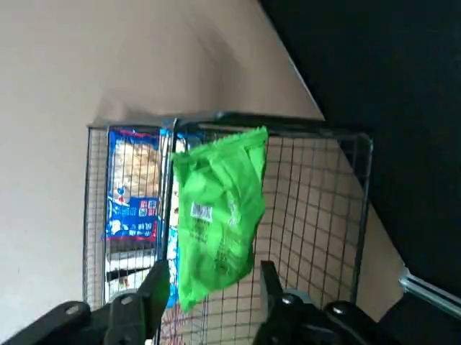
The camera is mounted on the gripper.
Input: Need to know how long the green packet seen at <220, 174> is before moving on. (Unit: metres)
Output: 0.090
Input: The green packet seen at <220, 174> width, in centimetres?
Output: 4.9
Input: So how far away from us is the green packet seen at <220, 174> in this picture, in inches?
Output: 6.1
